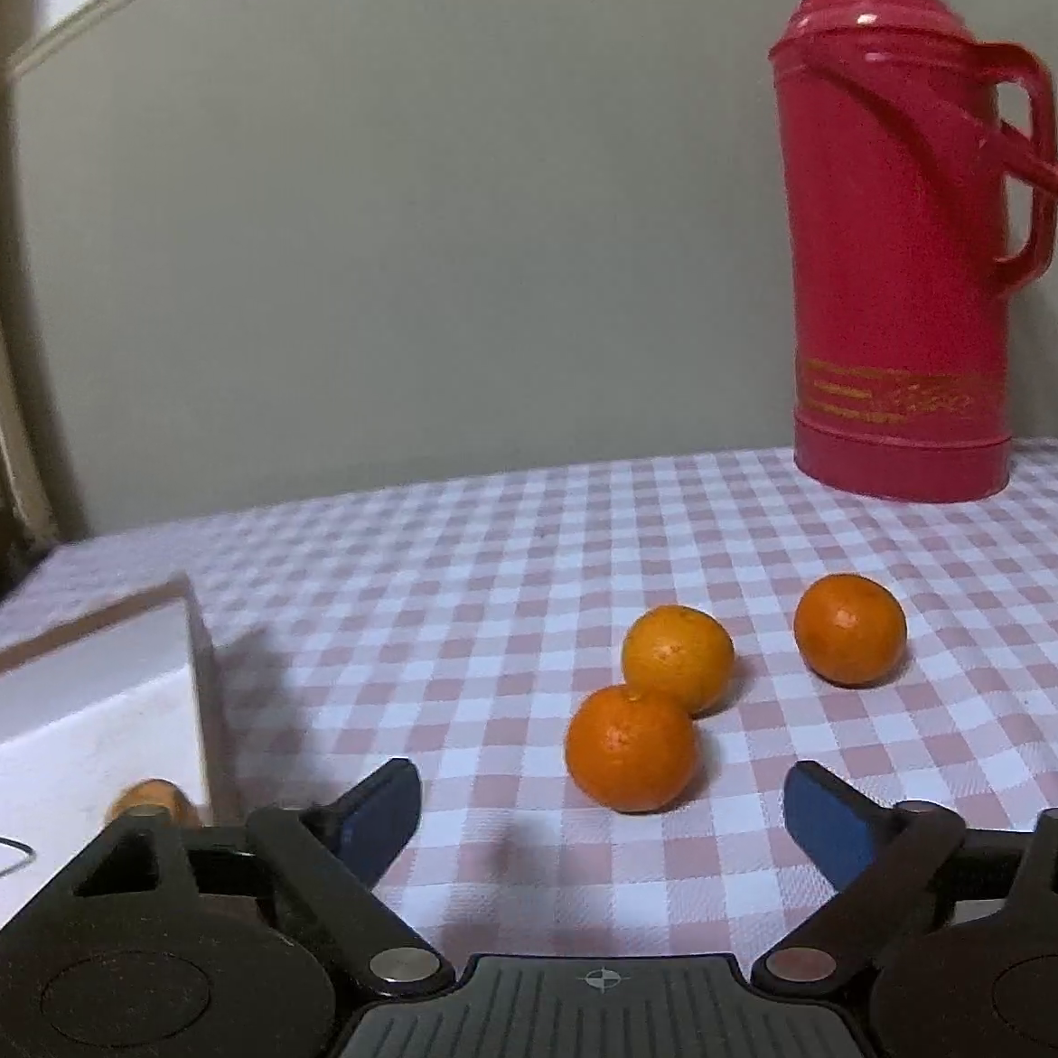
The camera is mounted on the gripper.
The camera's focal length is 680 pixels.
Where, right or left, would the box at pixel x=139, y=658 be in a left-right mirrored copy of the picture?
right
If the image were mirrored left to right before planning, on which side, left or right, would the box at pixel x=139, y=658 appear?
right
